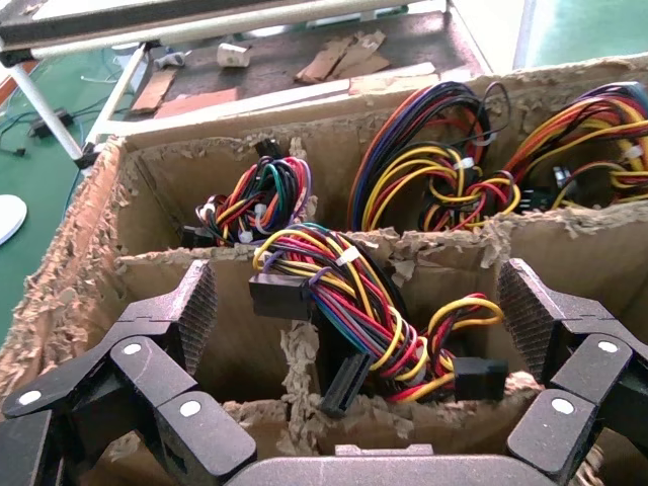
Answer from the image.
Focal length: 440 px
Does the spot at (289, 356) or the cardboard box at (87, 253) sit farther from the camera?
the cardboard box at (87, 253)

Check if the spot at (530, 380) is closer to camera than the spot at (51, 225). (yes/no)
yes

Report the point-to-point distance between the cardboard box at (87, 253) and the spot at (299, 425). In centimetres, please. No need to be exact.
about 13 cm

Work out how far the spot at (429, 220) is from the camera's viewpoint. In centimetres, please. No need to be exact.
about 26 cm

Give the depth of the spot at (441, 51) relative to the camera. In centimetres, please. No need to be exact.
about 137 cm

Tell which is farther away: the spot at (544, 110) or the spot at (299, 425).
the spot at (544, 110)

